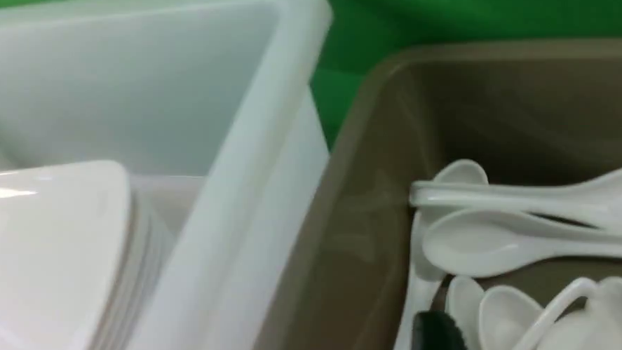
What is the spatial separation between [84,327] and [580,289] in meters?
0.255

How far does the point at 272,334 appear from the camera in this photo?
0.260 m

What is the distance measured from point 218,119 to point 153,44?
65 mm

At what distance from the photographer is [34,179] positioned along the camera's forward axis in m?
0.447

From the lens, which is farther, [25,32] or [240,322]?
[25,32]

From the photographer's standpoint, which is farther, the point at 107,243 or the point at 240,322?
the point at 107,243

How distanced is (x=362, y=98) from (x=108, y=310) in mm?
179

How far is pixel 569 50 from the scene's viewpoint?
1.031 feet

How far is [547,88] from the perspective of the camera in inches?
13.04

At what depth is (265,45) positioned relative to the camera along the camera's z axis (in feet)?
1.203

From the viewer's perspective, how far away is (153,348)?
225 mm

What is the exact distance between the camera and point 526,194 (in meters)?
0.328

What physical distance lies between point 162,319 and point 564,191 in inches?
8.50

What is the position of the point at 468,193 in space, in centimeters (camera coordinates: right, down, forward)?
(8.3, 1.0, 33.3)

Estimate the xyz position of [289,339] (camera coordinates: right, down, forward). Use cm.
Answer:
(-0.9, 6.6, 25.6)

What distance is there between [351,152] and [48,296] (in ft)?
0.700

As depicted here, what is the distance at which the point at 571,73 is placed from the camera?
32.0cm

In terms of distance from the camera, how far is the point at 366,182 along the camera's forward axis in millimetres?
307

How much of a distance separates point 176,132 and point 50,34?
10.3cm

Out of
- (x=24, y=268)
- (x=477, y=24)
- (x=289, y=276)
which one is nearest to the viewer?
(x=289, y=276)

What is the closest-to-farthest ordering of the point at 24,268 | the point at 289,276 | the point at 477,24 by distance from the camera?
the point at 289,276
the point at 477,24
the point at 24,268

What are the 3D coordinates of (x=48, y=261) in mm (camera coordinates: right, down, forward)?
(-164, 54, 404)

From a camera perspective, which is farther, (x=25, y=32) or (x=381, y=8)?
(x=25, y=32)
